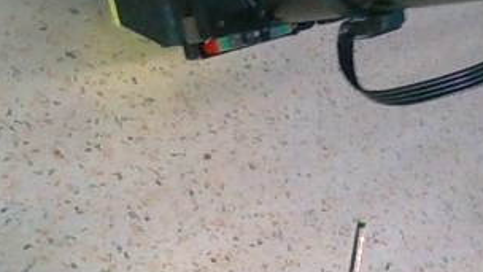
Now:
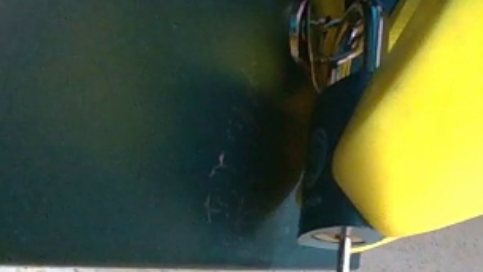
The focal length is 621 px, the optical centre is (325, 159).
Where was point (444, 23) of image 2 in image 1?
out of view
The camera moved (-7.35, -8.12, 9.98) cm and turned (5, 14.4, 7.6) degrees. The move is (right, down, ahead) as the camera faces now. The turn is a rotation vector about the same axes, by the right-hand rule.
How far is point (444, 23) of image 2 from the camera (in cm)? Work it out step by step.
Same point in image 1: out of view, so can't triangulate
Depth ≈ 8.1 cm
